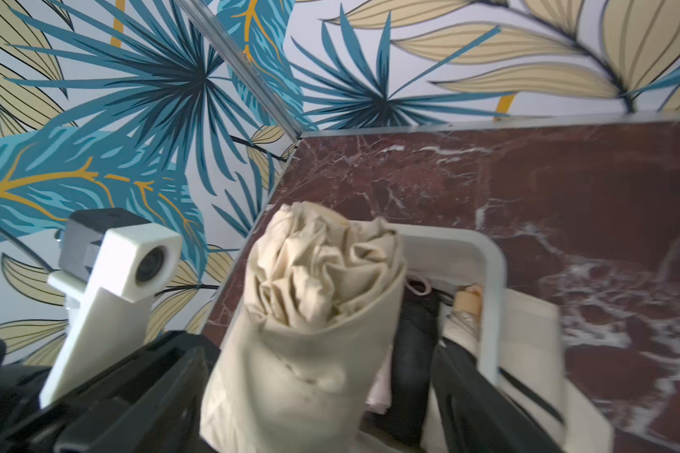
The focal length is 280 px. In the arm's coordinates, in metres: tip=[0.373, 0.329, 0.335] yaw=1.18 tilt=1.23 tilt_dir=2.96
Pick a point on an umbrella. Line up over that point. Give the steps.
Umbrella: pixel (317, 322)
Where the gripper would land: (322, 360)
Error right in the picture ≈ 0.005 m
Error up in the picture ≈ 0.008 m
Picture right, in the arm's axes = (cos(yaw), sin(yaw)) = (cos(1.18), sin(1.18)) = (0.381, 0.925)
Picture up, in the arm's axes = (-sin(yaw), cos(yaw)) = (-0.925, 0.381)
Move = error right · picture right + error up · picture up = 0.005 · (0.381, 0.925) + 0.008 · (-0.925, 0.381) = (-0.005, 0.008) m
New position = tip + move = (0.373, 0.329) + (-0.005, 0.008) = (0.368, 0.337) m
Length of the move = √((-0.005)² + 0.008²) = 0.009 m
Lined up already (within 0.02 m)? 0.009 < 0.02, so yes
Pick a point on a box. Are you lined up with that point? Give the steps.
Box: pixel (488, 266)
Where the gripper would land: (322, 360)
Error right in the picture ≈ 0.070 m
Error up in the picture ≈ 0.094 m
Picture right, in the arm's axes = (cos(yaw), sin(yaw)) = (cos(1.18), sin(1.18)) = (0.381, 0.925)
Picture up, in the arm's axes = (-sin(yaw), cos(yaw)) = (-0.925, 0.381)
Move = error right · picture right + error up · picture up = 0.070 · (0.381, 0.925) + 0.094 · (-0.925, 0.381) = (-0.060, 0.101) m
New position = tip + move = (0.373, 0.329) + (-0.060, 0.101) = (0.313, 0.430) m
Length of the move = √((-0.060)² + 0.101²) = 0.117 m
Lined up (within 0.02 m)? 0.117 ≥ 0.02, so no
